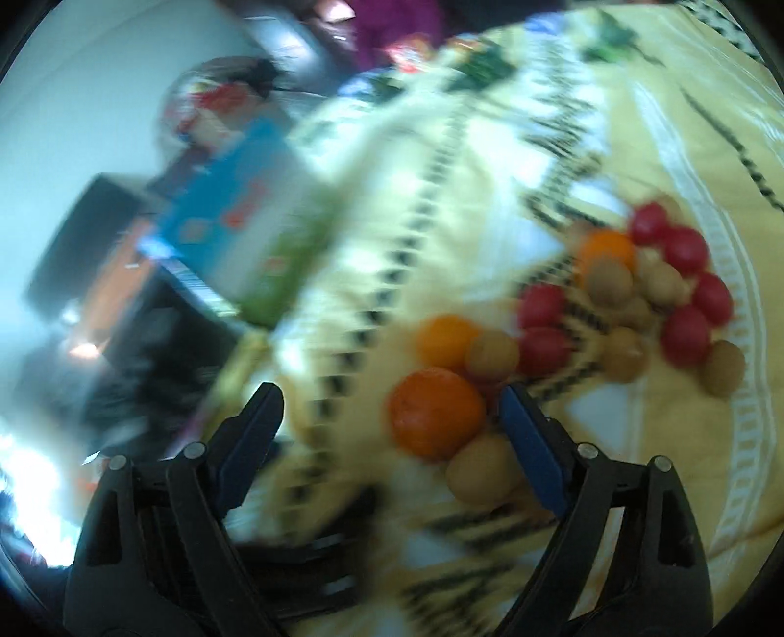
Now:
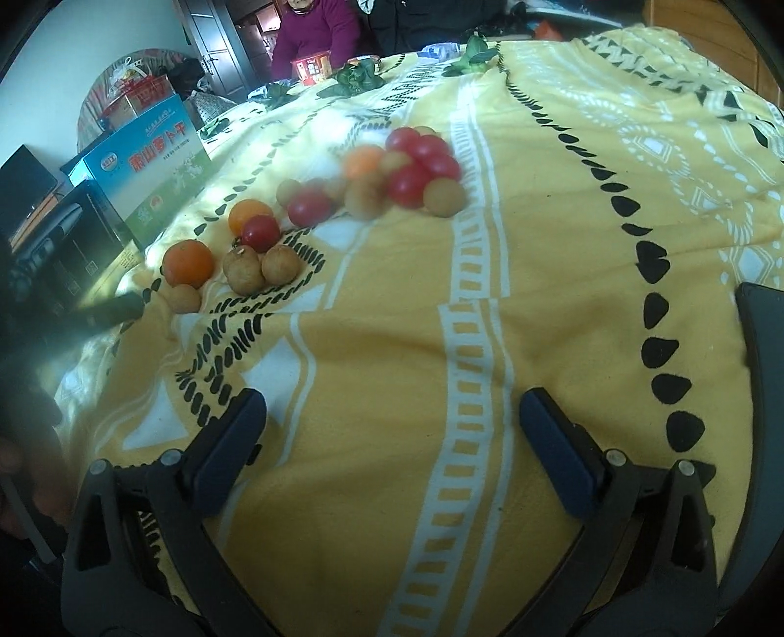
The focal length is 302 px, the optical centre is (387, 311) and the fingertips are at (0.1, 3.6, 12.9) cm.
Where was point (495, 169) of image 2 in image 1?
[762, 309]
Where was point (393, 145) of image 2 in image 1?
[643, 234]
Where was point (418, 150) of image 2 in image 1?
[677, 251]
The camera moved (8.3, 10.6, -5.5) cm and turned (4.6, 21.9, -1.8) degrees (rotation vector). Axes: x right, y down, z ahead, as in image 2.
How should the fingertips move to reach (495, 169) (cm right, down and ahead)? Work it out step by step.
Match in image 1: (762, 309)
Lens distortion: too large to triangulate
Depth by eye ≈ 17.1 cm
Right of the camera ≈ 7.0 cm
Down from the camera ≈ -9.2 cm
Offset = (right, down, depth) − fingertips = (7.0, -9.2, 17.1) − (0.1, 3.6, 12.9) = (6.9, -12.8, 4.2) cm
Would the fingertips close on that exact spot? no
